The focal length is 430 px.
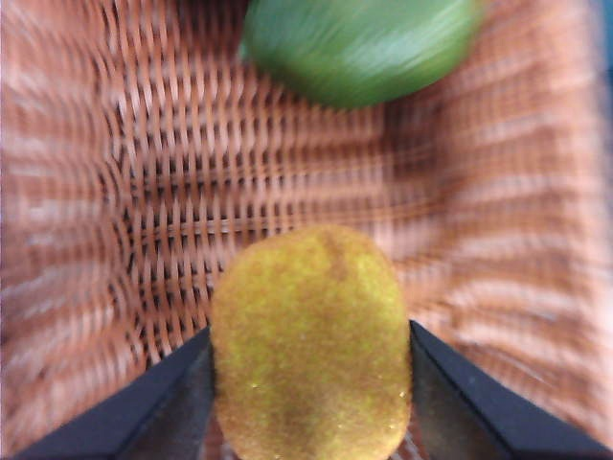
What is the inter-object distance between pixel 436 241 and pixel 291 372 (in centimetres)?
10.6

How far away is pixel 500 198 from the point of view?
0.16m

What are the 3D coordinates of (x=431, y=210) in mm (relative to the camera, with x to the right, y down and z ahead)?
(50, -9, 185)

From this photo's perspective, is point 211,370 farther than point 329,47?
No

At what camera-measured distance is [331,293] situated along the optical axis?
0.10 metres

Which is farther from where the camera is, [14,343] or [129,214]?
[129,214]

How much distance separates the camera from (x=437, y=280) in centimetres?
18.5

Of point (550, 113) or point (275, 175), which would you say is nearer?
point (550, 113)

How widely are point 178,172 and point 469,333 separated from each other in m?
0.14

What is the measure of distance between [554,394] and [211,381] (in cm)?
11.3

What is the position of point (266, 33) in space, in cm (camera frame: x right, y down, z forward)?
(-1.5, -6.5, 14.3)

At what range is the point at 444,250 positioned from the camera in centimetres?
18.3

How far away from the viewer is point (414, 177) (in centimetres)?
18.5

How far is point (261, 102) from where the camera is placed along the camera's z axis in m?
0.18

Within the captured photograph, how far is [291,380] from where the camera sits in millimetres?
100

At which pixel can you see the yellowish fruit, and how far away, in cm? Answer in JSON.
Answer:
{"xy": [312, 346], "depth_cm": 10.0}

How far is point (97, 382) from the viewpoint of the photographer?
154 millimetres

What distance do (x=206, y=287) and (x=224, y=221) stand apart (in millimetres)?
28
